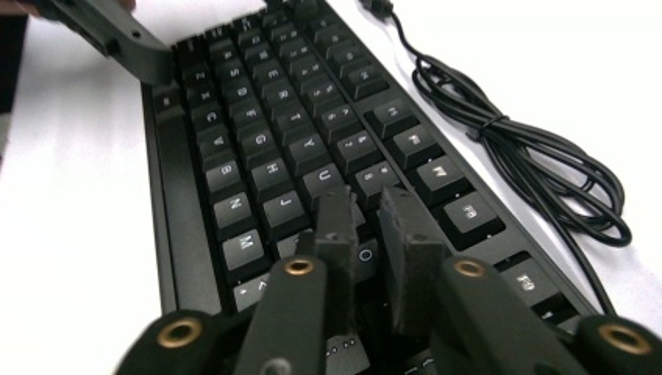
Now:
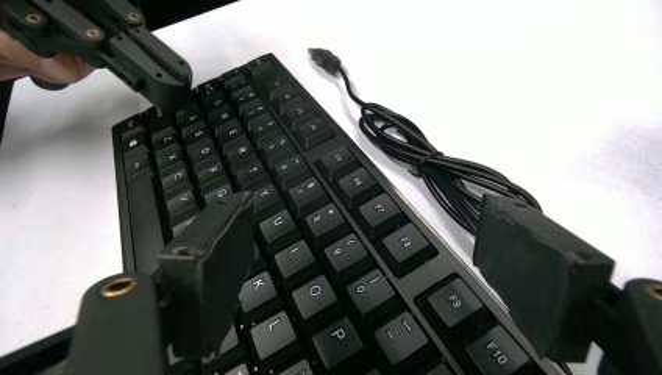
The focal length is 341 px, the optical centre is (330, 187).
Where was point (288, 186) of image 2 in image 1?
[335, 138]
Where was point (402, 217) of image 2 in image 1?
[464, 184]
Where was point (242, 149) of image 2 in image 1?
[283, 93]
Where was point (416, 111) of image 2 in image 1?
[475, 68]
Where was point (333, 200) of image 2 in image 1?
[385, 158]
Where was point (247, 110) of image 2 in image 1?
[289, 50]
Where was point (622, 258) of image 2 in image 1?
out of view
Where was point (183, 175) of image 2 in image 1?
[217, 117]
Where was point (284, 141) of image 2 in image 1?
[331, 88]
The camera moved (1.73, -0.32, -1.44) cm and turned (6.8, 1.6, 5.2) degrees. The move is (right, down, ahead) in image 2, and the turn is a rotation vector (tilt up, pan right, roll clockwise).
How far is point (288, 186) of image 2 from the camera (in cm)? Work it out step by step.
Same point in image 1: (335, 138)
Lens distortion: small
Without the rotation = (335, 138) rotated by (-6.8, -1.6, -5.2) degrees = (323, 179)
Disparity in x = 323 − 288 = 35 px
Pixels from centre = 323 − 330 = -7 px
Depth = (focal length × move right − pixels from centre × move ahead) ÷ disparity = (341 × 1.73 − (-7) × (-1.44)) ÷ 35 = (589.93 − 10.08) ÷ 35 = 579.85 ÷ 35 = 16.6 cm
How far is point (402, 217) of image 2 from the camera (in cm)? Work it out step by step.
Same point in image 1: (464, 184)
Lens distortion: small
Without the rotation = (464, 184) rotated by (-6.8, -1.6, -5.2) degrees = (455, 213)
Disparity in x = 455 − 402 = 53 px
Pixels from centre = 455 − 330 = 125 px
Depth = (focal length × move right − pixels from centre × move ahead) ÷ disparity = (341 × 1.73 − 125 × (-1.44)) ÷ 53 = (589.93 − (-180)) ÷ 53 = 769.93 ÷ 53 = 14.5 cm
